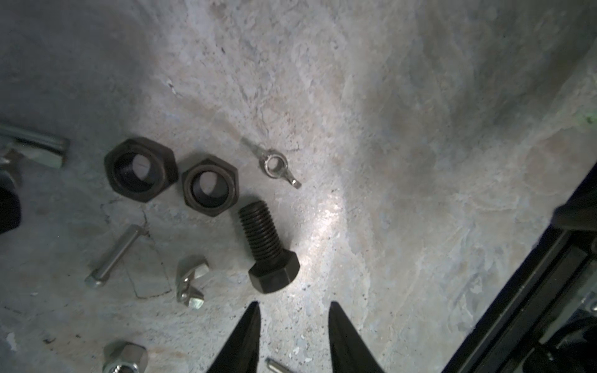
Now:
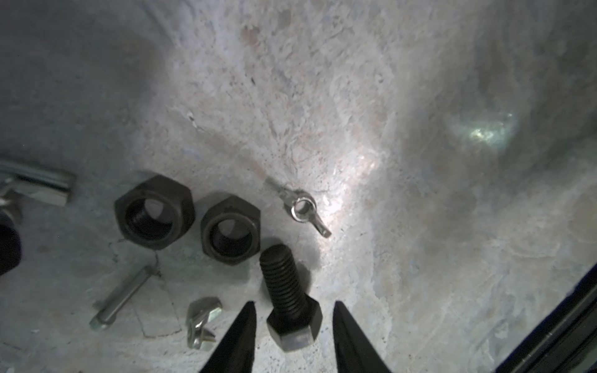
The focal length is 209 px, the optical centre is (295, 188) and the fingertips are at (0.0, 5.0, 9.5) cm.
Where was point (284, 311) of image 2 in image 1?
[262, 257]
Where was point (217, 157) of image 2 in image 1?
[195, 120]
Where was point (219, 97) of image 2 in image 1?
[194, 65]
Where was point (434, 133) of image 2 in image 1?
[389, 94]
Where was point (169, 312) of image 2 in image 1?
[159, 272]
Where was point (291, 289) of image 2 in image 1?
[268, 236]
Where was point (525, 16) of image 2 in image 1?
out of view
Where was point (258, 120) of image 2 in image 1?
[230, 86]
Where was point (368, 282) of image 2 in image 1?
[343, 238]
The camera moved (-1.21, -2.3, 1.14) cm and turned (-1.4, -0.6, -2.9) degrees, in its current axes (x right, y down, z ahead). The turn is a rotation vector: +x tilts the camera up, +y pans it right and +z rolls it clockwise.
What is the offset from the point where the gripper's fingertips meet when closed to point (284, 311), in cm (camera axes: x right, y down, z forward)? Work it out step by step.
In image 1: (262, 257)
Lens distortion: small
Corrected for the turn = (262, 257) rotated by (1.4, 0.6, 2.9) degrees = (261, 250)
Disparity in y = 250 − 311 = -61 px
Pixels from centre = 250 − 188 = 62 px
Depth = (focal length × move down − pixels from centre × move ahead) / disparity = (209 × (-2.3) − 62 × 1.14) / (-61) = (-480.7 − 70.68) / (-61) = -551.38 / (-61) = 9.0 cm
Right of the camera ≈ -0.5 cm
Down from the camera ≈ 5.0 cm
From the fingertips = (right, down, depth) − fingertips = (-0.5, 5.0, 9.0) − (0.0, 5.0, 9.5) = (-0.5, 0.0, -0.5) cm
Would the fingertips close on that exact spot? yes
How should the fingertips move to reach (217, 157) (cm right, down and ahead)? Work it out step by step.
In image 1: (195, 120)
Lens distortion: small
Corrected for the turn = (195, 120) rotated by (1.4, 0.6, 2.9) degrees = (201, 110)
Disparity in y = 110 − 157 = -47 px
Pixels from centre = 110 − 188 = -78 px
Depth = (focal length × move down − pixels from centre × move ahead) / disparity = (209 × (-2.3) − (-78) × 1.14) / (-47) = (-480.7 − (-88.92)) / (-47) = -391.78 / (-47) = 8.3 cm
Right of the camera = (x − centre x) × depth / focal length = (217 − 295) × 8.3 / 209 = -3.1 cm
Down from the camera = (y − centre y) × depth / focal length = (157 − 188) × 8.3 / 209 = -1.2 cm
From the fingertips = (right, down, depth) − fingertips = (-3.1, -1.2, 8.3) − (0.0, 5.0, 9.5) = (-3.1, -6.2, -1.2) cm
Would the fingertips close on that exact spot? no
